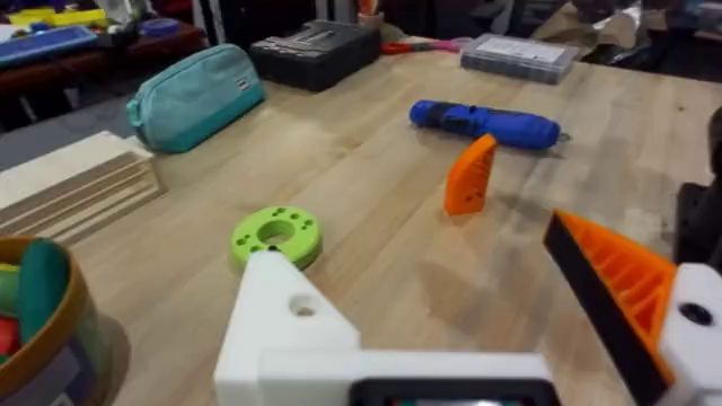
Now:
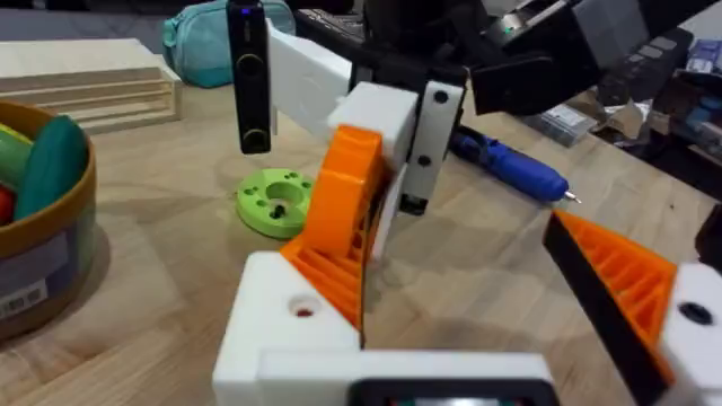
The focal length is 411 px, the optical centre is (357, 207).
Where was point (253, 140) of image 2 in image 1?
moved
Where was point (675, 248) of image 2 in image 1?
[692, 153]
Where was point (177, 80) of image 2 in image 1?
[151, 157]
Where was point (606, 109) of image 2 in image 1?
[595, 27]
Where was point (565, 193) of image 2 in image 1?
[559, 137]
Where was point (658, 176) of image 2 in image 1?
[658, 81]
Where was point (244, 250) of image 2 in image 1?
hidden
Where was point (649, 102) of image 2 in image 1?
[637, 3]
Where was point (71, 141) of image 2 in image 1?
[51, 258]
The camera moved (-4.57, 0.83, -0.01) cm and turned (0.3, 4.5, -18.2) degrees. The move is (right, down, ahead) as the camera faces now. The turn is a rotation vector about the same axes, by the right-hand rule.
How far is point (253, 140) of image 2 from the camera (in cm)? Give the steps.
Match in image 1: it moved, so can't triangulate
Estimated depth ≈ 33.0 cm
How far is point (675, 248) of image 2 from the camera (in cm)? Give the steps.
Match in image 1: (692, 153)
Lens distortion: small
Without the rotation = (692, 153) rotated by (-0.3, -4.5, 18.2) degrees = (642, 254)
Shift in x = 642 − 675 = -33 px
Pixels from centre = 642 − 357 = 285 px
Depth = (focal length × move right − pixels from centre × move ahead) / shift = (411 × (-4.57) − 285 × (-0.01)) / (-33) = (-1878.27 − (-2.85)) / (-33) = -1875.42 / (-33) = 56.8 cm
